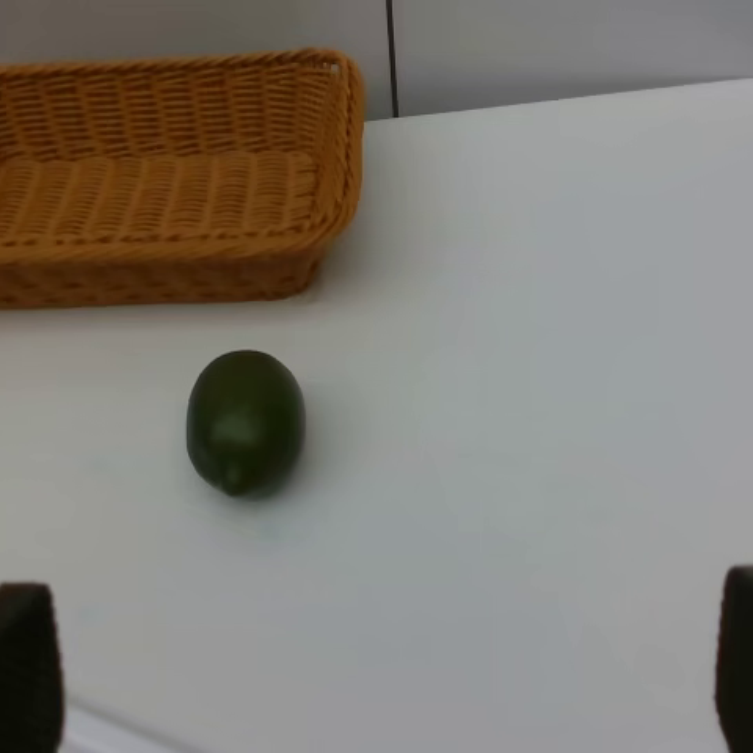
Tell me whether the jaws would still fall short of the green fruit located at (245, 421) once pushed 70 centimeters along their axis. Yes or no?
no
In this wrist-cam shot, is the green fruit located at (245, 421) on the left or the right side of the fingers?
Relative to the end effector, the green fruit located at (245, 421) falls on the left.
